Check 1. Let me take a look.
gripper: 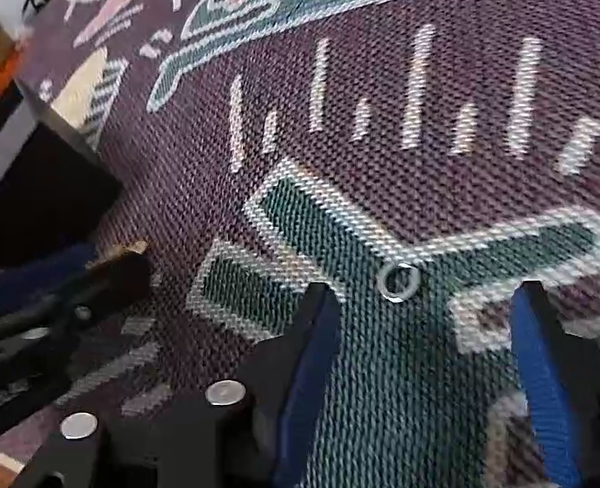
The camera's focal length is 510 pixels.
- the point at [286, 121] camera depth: 21.1 centimeters
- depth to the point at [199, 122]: 24.4 centimeters
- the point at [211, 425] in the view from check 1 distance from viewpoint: 7.9 centimeters
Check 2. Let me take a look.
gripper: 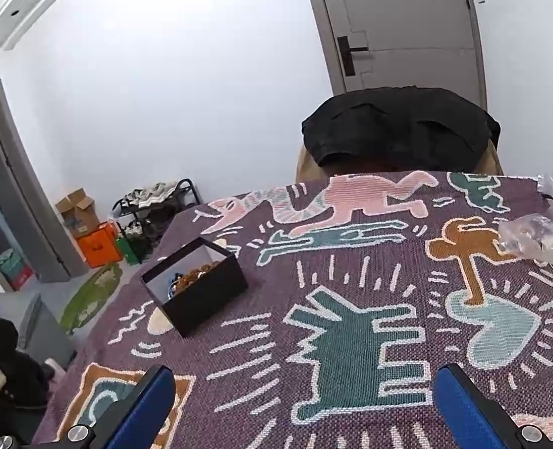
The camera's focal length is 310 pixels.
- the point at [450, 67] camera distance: 140.0 centimeters
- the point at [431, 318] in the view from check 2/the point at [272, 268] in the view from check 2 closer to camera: the point at [431, 318] in the view from check 2
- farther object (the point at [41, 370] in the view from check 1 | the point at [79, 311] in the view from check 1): the point at [79, 311] in the view from check 1
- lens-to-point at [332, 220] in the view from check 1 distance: 17.7 centimeters
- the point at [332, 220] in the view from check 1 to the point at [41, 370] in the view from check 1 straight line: 10.9 centimeters
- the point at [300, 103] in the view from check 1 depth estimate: 21.1 centimeters
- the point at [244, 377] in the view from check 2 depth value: 29.5 centimeters
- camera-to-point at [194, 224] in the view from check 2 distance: 66.2 centimeters
